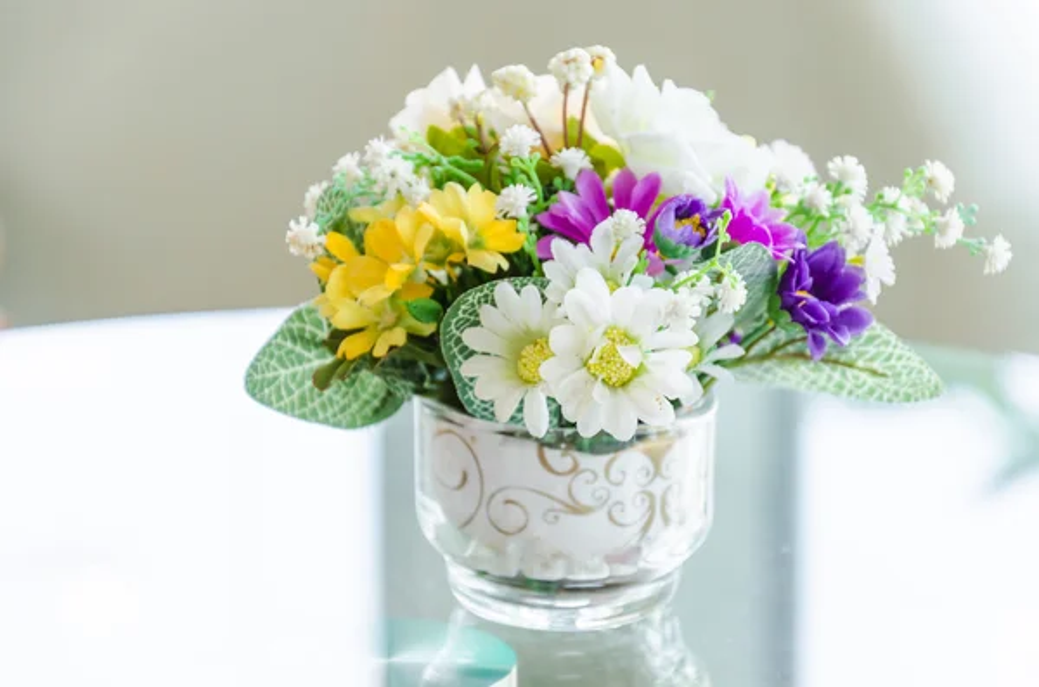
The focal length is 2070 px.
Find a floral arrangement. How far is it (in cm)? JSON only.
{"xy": [591, 260], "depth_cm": 49.9}
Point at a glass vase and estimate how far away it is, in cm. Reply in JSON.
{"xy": [561, 514], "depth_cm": 53.2}
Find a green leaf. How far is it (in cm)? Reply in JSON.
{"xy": [842, 367], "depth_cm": 57.5}
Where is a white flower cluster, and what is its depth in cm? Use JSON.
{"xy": [603, 338], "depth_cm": 49.0}
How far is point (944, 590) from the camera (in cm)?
58.0
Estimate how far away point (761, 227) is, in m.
0.513
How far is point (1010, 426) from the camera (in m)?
0.703
